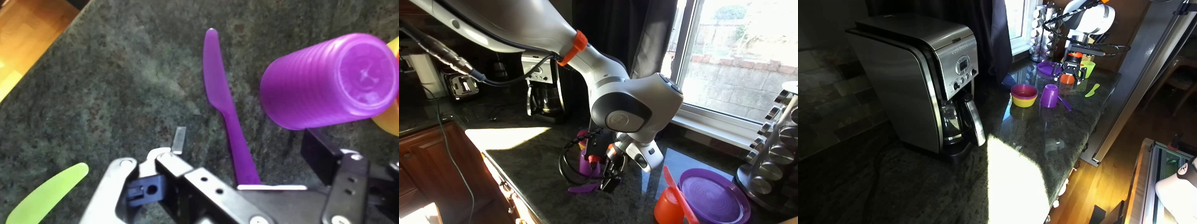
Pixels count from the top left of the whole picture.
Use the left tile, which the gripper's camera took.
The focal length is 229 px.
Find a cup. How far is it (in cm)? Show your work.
Location: (324, 82)
Edge pixels: (321, 42), (338, 124)
Size in the image = sqrt((338 - 321)^2 + (124 - 42)^2) = 84 px
True size: about 5.9 cm
Depth = focal length * true size / size in the image = 229 * 5.9 / 84 = 16.1 cm
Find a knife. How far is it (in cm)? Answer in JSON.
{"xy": [225, 107], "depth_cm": 21.7}
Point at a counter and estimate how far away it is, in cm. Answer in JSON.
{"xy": [131, 78], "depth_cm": 20.7}
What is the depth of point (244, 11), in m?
0.23
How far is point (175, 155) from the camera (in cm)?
11.8
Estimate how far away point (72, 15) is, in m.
1.09
